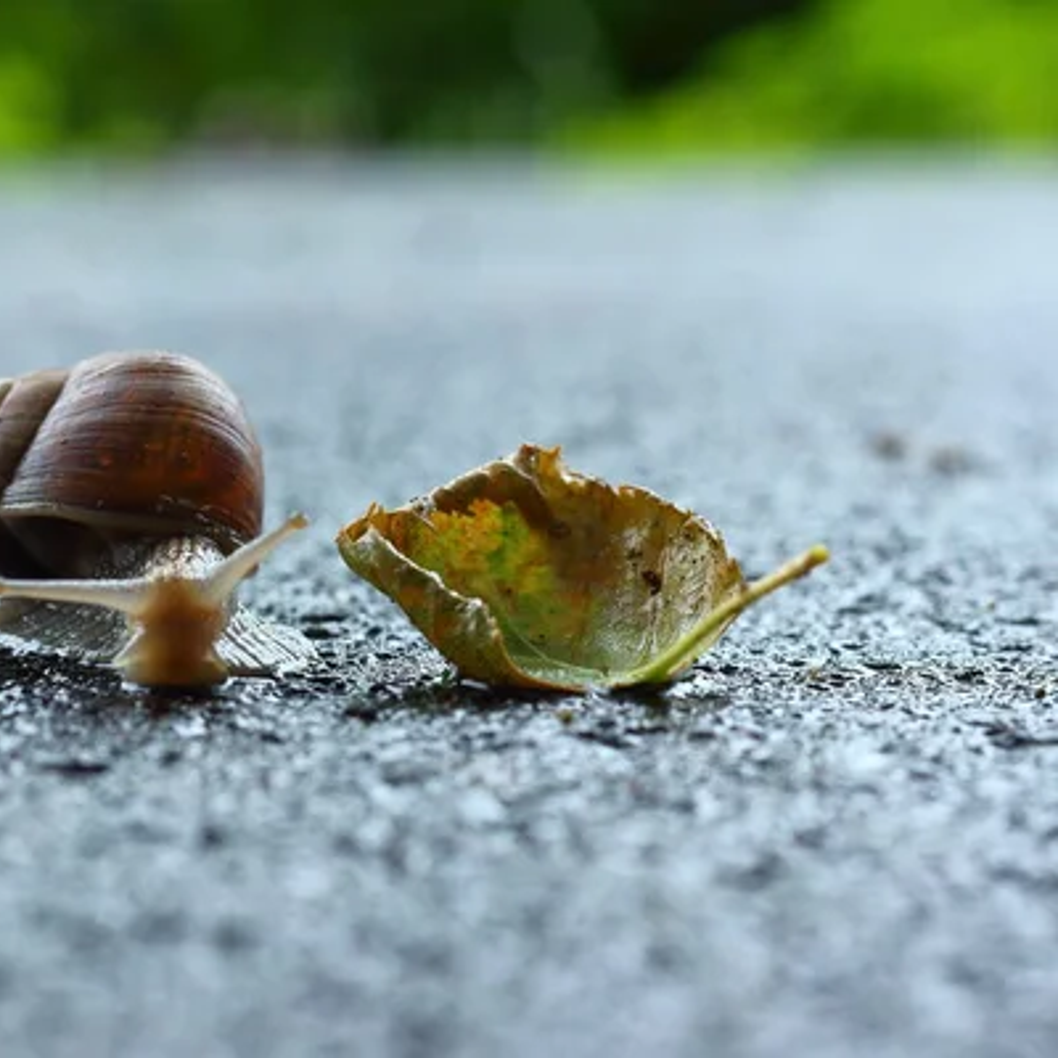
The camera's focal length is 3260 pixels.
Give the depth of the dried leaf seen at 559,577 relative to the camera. Roughly 38.4cm
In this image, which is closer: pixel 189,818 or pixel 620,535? Pixel 189,818
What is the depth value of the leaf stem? Roughly 36.2cm
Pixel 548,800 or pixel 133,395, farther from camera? Pixel 133,395
